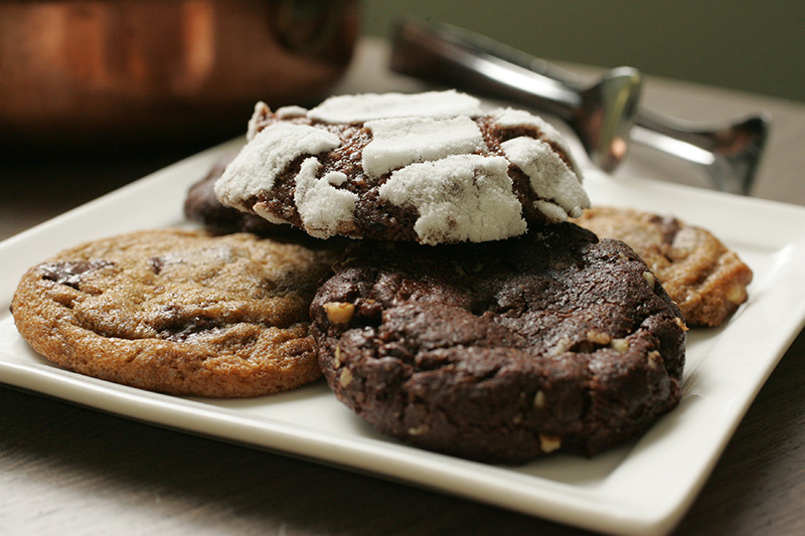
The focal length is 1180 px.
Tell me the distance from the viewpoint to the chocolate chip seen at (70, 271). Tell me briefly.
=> Around 30.9 centimeters.
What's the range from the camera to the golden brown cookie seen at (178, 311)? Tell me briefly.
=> Looks like 29.2 centimeters.
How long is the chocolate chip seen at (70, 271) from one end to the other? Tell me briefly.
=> 1.9 centimeters.
